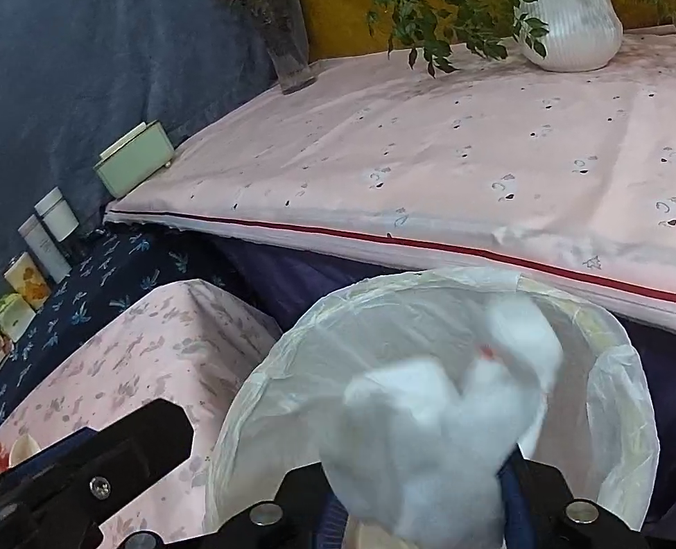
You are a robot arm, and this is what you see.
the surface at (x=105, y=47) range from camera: 893 millimeters.
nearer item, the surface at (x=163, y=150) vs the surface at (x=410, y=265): The surface at (x=410, y=265).
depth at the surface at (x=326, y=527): 79 millimeters.
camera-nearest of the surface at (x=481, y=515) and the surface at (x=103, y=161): The surface at (x=481, y=515).
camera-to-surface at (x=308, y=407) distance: 301 millimeters.
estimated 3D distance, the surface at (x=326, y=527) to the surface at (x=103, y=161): 1015 millimeters.
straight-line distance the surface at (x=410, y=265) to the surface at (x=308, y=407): 128 millimeters.
